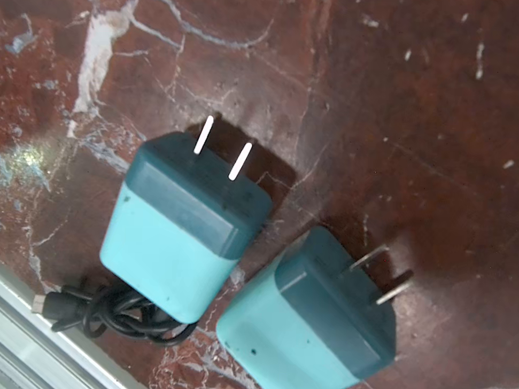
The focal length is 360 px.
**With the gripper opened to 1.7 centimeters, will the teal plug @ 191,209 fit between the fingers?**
no

